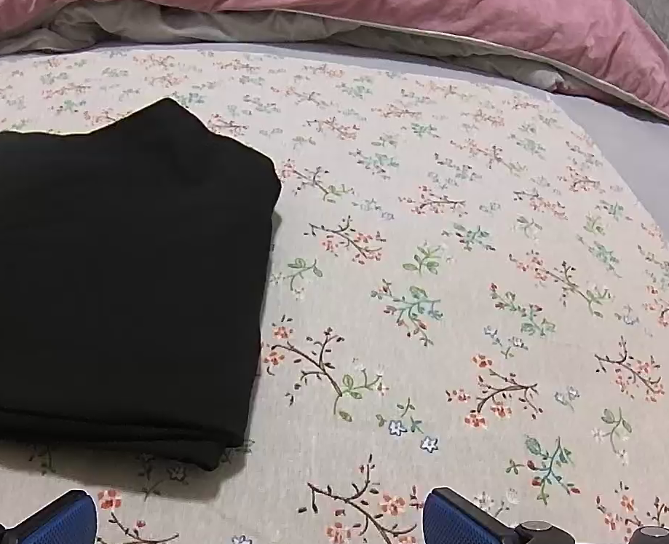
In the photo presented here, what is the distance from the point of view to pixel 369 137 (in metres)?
0.513

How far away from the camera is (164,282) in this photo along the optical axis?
0.272m

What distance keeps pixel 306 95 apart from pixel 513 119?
25.2cm

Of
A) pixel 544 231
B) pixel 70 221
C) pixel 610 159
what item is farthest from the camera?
pixel 610 159

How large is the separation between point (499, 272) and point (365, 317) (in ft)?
0.387

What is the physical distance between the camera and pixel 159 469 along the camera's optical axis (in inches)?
8.34

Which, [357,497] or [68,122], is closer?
[357,497]

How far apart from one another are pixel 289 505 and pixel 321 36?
68.4cm

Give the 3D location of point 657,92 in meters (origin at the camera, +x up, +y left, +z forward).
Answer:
(0.336, -0.568, 0.793)

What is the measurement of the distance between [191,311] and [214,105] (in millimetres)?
330

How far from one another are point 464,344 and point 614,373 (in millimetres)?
107

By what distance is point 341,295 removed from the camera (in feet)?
1.048

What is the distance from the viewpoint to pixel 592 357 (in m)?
0.315

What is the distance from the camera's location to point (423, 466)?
0.235 m

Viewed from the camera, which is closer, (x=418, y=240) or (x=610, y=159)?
(x=418, y=240)

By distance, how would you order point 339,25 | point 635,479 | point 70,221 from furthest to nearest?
point 339,25 > point 70,221 > point 635,479

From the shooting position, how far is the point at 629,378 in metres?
0.306

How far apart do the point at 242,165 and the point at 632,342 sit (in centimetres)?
30.2

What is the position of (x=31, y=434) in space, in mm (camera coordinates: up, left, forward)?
(-68, 133, 204)

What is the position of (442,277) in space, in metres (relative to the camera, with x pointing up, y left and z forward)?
(-0.003, -0.071, 0.351)

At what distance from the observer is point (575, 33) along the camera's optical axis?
746 millimetres

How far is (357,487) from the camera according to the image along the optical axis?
8.72 inches

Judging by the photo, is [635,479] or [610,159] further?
[610,159]
